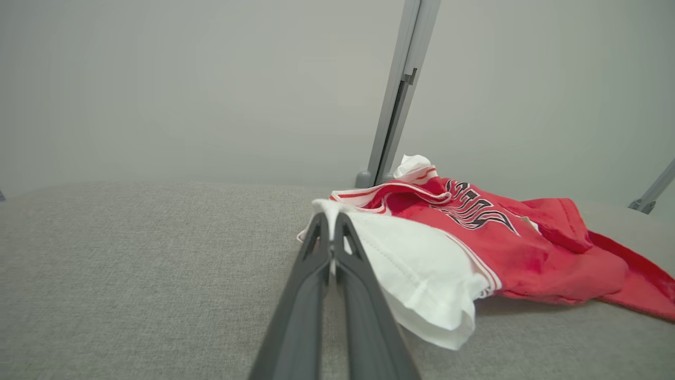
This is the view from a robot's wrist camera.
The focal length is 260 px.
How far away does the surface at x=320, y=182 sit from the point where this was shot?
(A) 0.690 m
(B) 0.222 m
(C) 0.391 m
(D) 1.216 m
A
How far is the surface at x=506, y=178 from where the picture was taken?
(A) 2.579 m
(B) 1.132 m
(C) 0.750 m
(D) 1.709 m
C
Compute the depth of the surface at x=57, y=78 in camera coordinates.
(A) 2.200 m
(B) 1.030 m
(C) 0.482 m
C
